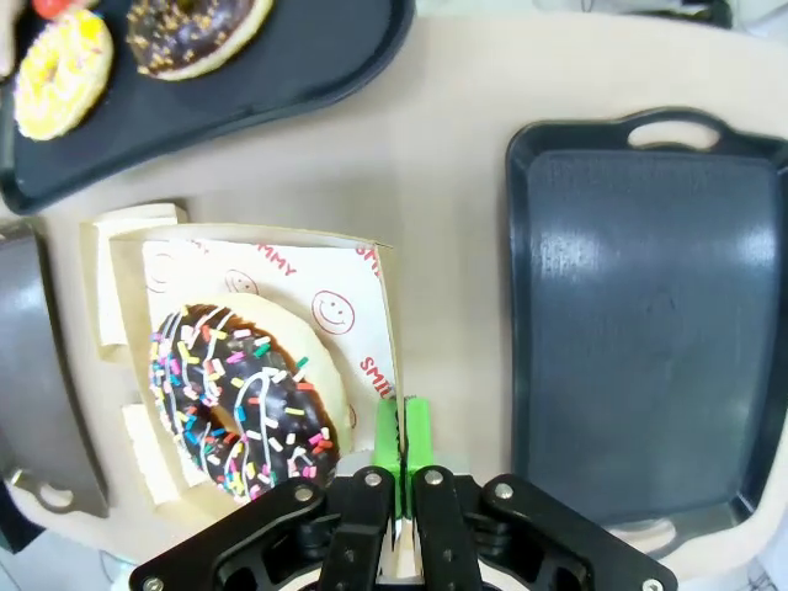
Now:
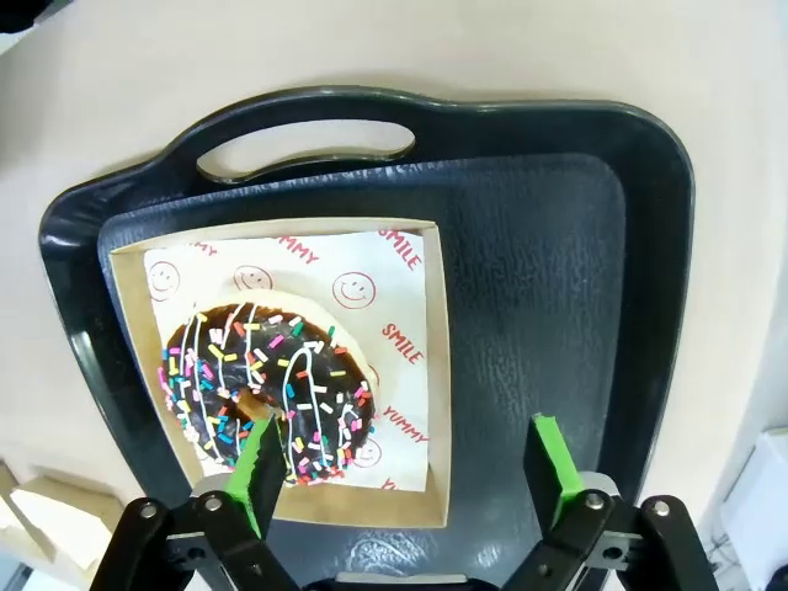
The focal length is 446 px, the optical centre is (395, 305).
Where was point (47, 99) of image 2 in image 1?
[490, 65]
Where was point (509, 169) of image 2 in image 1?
[740, 163]
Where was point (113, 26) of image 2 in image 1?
[553, 42]
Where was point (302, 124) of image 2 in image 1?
[667, 127]
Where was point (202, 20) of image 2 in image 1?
[613, 61]
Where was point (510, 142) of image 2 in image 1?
[744, 150]
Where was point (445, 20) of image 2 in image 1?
[715, 94]
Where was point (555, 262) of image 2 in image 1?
[757, 209]
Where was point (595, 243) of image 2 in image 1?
[770, 201]
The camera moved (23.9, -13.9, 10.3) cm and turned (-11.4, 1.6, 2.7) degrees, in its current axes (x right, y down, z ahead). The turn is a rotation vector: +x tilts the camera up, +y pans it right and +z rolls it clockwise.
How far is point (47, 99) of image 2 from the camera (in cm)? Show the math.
In image 1: (490, 65)
Lens distortion: too large to triangulate
Depth ~ 16.4 cm
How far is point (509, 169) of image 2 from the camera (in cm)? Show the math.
In image 1: (740, 163)
Lens distortion: too large to triangulate
Depth ~ 16.2 cm
